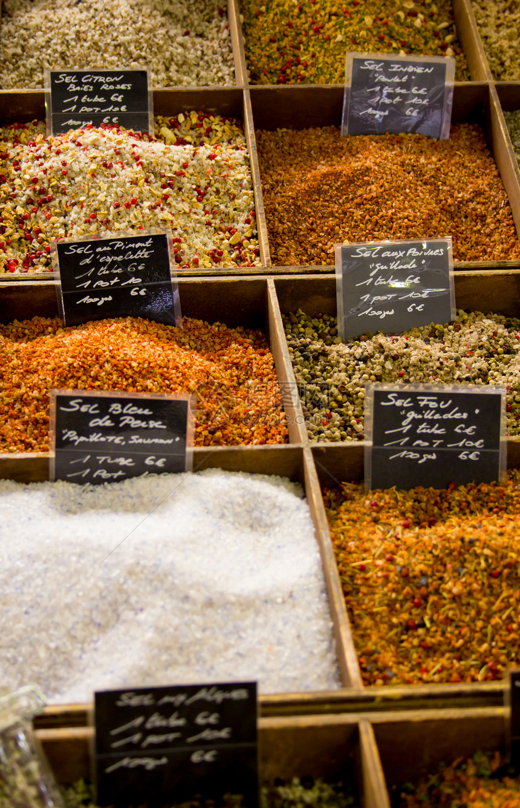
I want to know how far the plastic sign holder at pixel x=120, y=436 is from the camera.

Maybe 0.684 m.

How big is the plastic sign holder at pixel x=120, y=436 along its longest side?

I'd put the plastic sign holder at pixel x=120, y=436 at 0.105 m.

